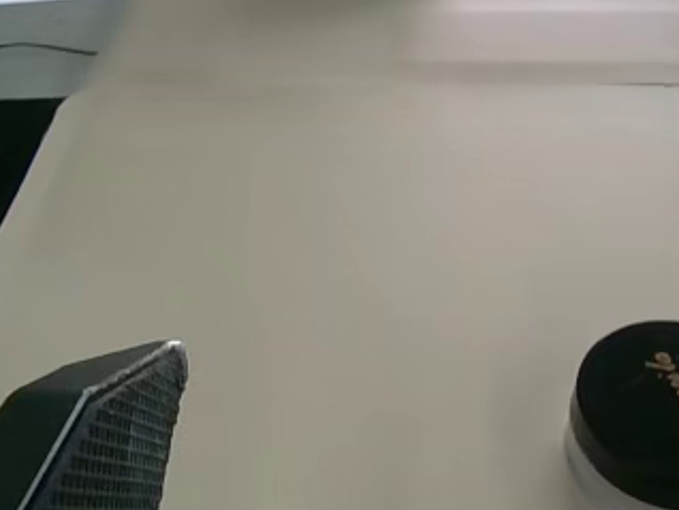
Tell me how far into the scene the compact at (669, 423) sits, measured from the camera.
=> It's roughly 19.3 cm from the lens.
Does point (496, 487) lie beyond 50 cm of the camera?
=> No.
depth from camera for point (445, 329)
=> 25.6 cm, roughly.
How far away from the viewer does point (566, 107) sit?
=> The depth is 33.8 cm.
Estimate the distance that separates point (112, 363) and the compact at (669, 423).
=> 14.8 cm or so.
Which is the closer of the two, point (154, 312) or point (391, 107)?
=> Point (154, 312) sits closer.
